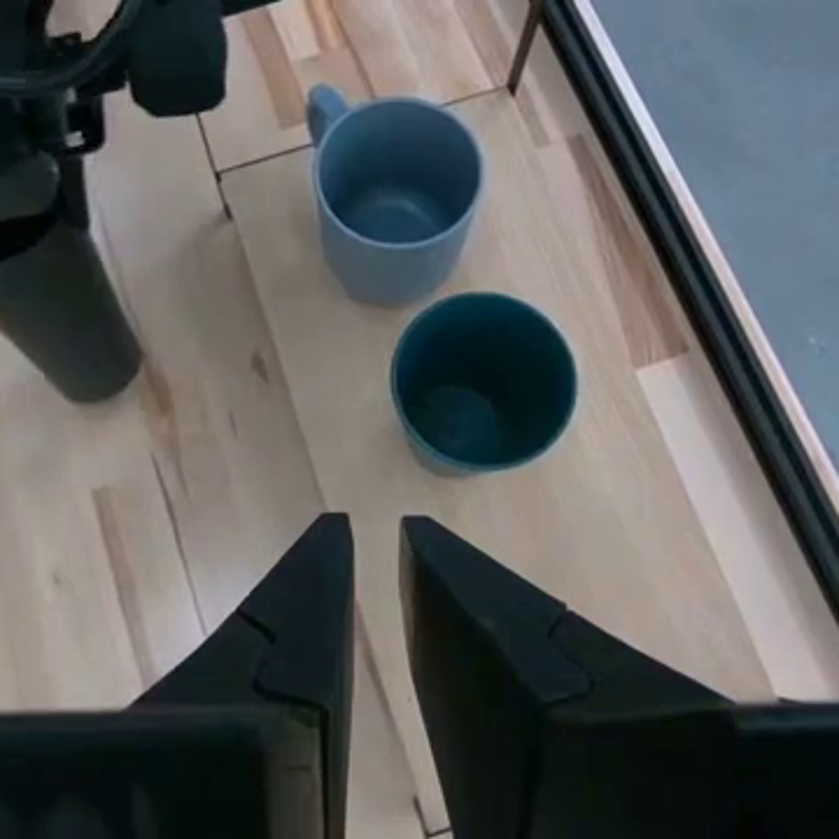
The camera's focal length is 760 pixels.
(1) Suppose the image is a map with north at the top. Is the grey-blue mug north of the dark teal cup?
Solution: yes
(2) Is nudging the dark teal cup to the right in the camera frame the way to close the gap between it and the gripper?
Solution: no
